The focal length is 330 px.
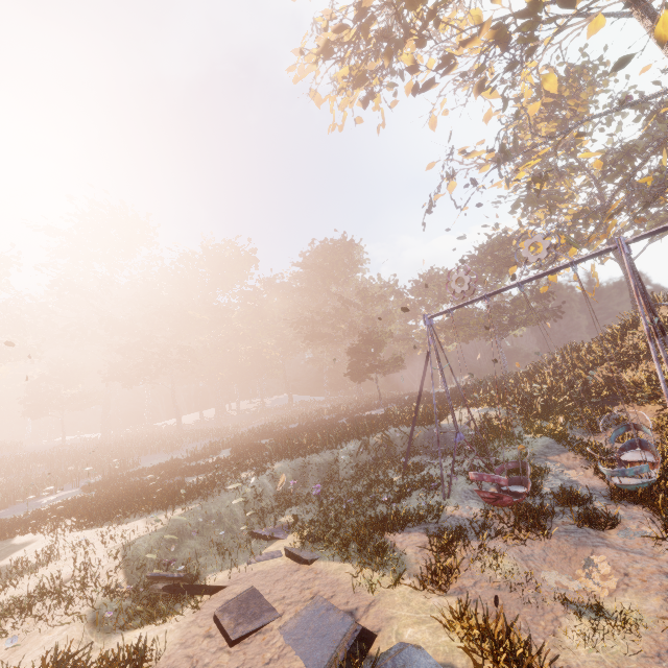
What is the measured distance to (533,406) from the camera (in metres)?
17.6

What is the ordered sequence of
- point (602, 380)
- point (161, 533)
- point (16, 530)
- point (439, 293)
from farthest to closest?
point (439, 293), point (602, 380), point (16, 530), point (161, 533)

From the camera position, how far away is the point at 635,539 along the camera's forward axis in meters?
7.24

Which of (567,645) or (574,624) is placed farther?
(574,624)

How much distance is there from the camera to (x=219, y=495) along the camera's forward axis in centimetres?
1323

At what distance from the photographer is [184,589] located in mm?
8133

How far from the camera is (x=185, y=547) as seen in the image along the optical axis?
36.2 feet

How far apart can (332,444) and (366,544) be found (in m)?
11.2

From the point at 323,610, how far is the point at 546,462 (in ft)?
32.8

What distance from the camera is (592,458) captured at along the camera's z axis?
11.4 m

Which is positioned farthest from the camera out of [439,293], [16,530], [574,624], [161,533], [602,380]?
[439,293]

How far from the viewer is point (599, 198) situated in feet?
128

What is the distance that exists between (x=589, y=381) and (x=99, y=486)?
3132cm

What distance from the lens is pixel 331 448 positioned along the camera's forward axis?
18.5 meters

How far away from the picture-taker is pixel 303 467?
17141 mm

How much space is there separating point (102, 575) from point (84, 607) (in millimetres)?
1045

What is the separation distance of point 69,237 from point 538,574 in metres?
68.1

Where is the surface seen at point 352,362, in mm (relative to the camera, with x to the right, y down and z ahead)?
(2128, 3344, 38906)

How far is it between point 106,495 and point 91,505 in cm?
199

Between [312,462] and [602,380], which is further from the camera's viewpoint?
[602,380]

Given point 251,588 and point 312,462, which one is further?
point 312,462

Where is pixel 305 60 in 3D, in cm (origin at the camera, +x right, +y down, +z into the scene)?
(-175, -1666, 2031)

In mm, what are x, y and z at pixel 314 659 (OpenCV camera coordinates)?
(-319, 5377, 5523)
